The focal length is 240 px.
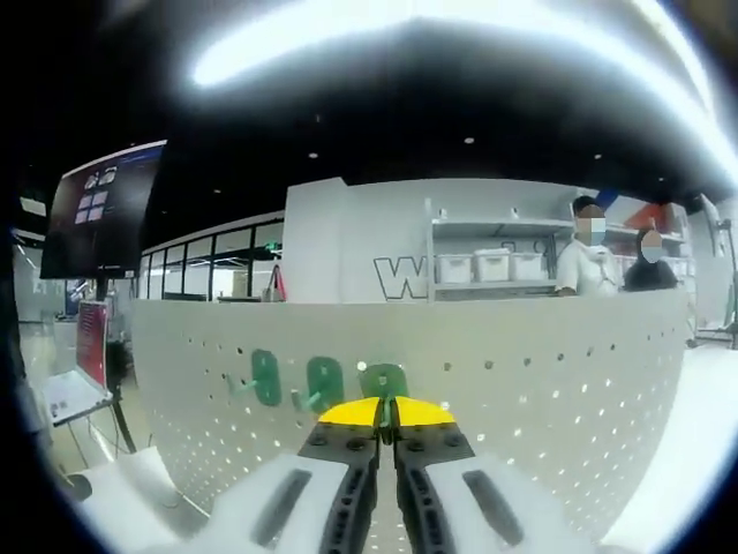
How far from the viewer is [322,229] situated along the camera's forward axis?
108.65 inches

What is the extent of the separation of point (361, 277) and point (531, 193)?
2374 mm

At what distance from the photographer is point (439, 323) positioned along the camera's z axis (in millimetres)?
138

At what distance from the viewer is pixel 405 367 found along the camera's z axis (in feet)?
0.458

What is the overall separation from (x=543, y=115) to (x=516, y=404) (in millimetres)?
2666

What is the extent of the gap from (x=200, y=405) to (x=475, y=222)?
2.210 metres

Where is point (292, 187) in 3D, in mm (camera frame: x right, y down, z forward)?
(-1202, -1262, 2883)

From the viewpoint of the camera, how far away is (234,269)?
3804mm

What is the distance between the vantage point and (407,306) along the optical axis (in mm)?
142

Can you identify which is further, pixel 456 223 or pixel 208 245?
pixel 208 245

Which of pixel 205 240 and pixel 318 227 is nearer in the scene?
pixel 318 227

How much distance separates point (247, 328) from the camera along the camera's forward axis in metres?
0.162

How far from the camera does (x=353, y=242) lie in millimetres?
2849

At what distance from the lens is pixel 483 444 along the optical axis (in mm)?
125

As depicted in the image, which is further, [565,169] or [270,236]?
[270,236]

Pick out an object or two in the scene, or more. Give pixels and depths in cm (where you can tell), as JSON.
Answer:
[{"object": "dark screen", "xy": [98, 208]}, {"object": "plate", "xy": [542, 381], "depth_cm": 12.2}]

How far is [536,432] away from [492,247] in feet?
8.731

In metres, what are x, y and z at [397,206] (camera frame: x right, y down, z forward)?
(0.164, -0.920, 2.806)
